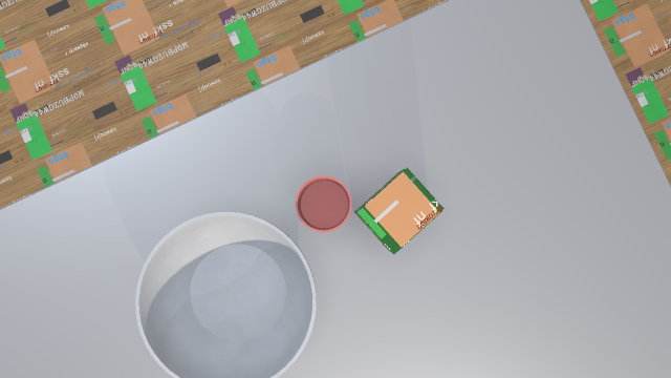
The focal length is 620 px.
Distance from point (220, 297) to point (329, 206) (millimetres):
156mm
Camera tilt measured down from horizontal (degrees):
88 deg
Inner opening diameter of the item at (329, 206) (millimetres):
54mm
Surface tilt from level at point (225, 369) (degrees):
65 deg
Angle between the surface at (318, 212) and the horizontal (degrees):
0 deg
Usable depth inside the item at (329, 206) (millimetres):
41mm
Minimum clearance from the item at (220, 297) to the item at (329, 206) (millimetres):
20mm
